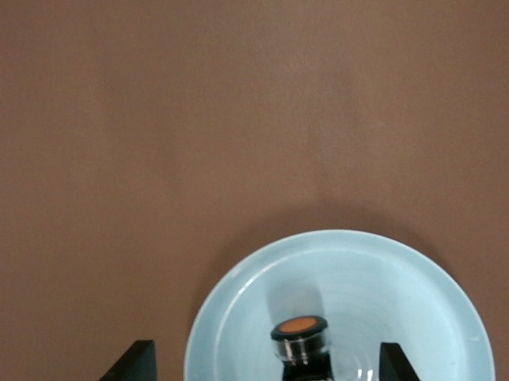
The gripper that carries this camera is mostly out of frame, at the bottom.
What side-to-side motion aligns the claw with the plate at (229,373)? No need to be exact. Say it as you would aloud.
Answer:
three centimetres left
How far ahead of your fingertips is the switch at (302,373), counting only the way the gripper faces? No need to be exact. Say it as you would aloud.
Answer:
five centimetres
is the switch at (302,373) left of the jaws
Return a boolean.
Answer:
false
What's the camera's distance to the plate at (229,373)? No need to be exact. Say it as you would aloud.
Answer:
twenty-five centimetres
